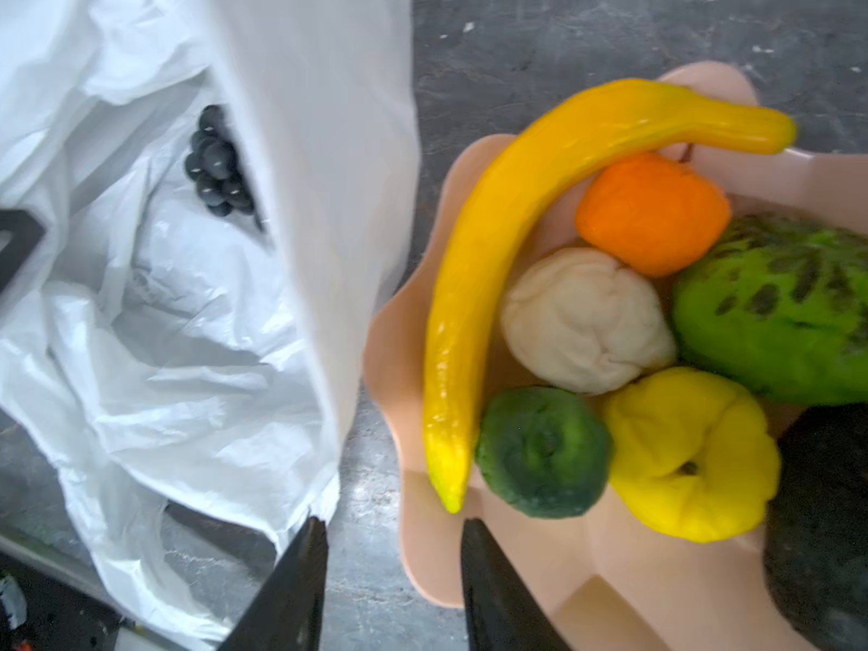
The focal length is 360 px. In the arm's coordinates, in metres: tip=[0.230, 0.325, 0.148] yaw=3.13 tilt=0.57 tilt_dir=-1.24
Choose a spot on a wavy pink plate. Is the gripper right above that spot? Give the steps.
Wavy pink plate: pixel (629, 568)
Spot straight below the gripper: (426, 453)
Gap right in the picture ≈ 0.097 m
Gap up in the picture ≈ -0.056 m
Picture right, in the arm's axes = (cos(yaw), sin(yaw)) = (cos(3.13), sin(3.13)) = (-1.000, 0.012)
Picture up, in the arm's axes = (-sin(yaw), cos(yaw)) = (-0.012, -1.000)
Move = gap right * picture right + gap up * picture up = 0.097 * (-1.000, 0.012) + (-0.056) * (-0.012, -1.000) = (-0.096, 0.057) m
Target = tip + move = (0.230, 0.325) + (-0.096, 0.057) = (0.134, 0.382) m
Distance to move = sqrt((-0.096)^2 + 0.057^2) = 0.112 m
Lined up (within 0.02 m)? 0.112 >= 0.02, so no
